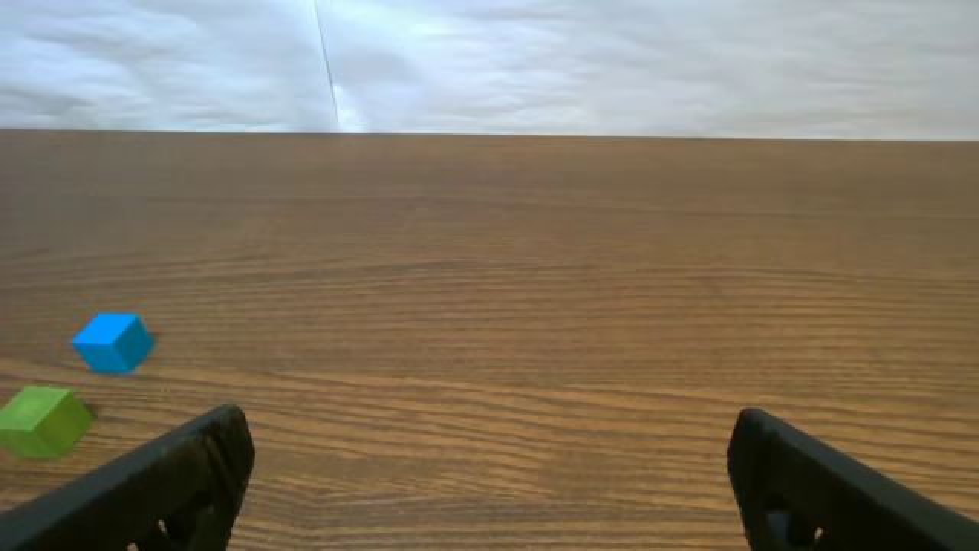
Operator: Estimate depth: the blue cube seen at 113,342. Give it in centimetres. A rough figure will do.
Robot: It's 30 centimetres away.
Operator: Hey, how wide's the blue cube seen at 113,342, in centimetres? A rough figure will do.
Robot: Best guess: 4 centimetres.
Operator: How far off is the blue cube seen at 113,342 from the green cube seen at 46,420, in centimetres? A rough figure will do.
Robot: 6 centimetres or so.
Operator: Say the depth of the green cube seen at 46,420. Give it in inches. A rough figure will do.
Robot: It's 10 inches away.
